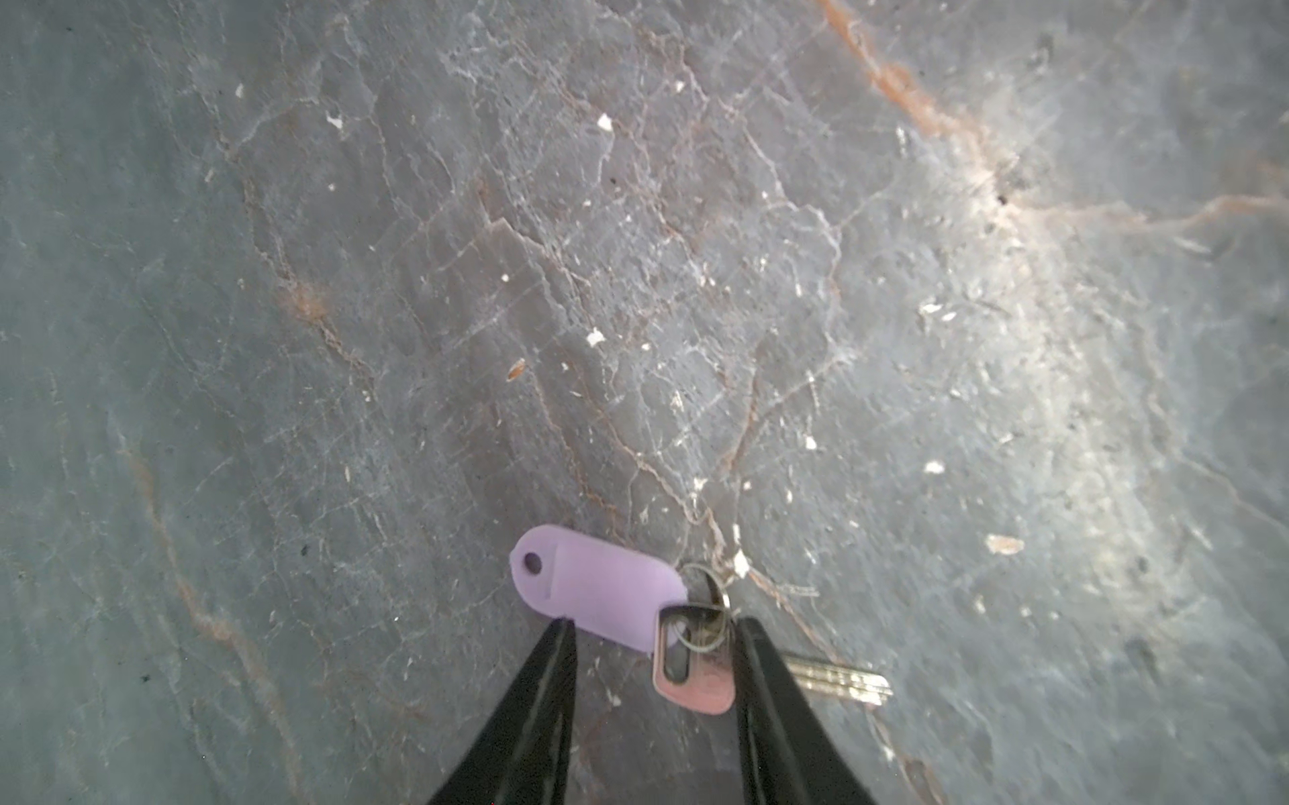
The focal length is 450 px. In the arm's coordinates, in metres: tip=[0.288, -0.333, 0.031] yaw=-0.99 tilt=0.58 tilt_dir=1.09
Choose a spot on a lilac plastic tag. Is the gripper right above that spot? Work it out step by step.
Lilac plastic tag: pixel (612, 592)
Where the gripper would land: (672, 609)
Gap right in the image ≈ -0.016 m
Gap up in the image ≈ 0.002 m
Image right, in the arm's axes = (cos(yaw), sin(yaw)) = (cos(-0.99), sin(-0.99)) = (0.549, -0.836)
Image up, in the arm's axes = (-sin(yaw), cos(yaw)) = (0.836, 0.549)
Move = gap right × image right + gap up × image up = -0.016 × (0.549, -0.836) + 0.002 × (0.836, 0.549) = (-0.007, 0.014) m
Goal = tip + move = (0.288, -0.333) + (-0.007, 0.014) = (0.281, -0.319) m
Length of the move = √((-0.007)² + 0.014²) = 0.016 m
Lined up (within 0.02 m)? 0.016 < 0.02, so yes
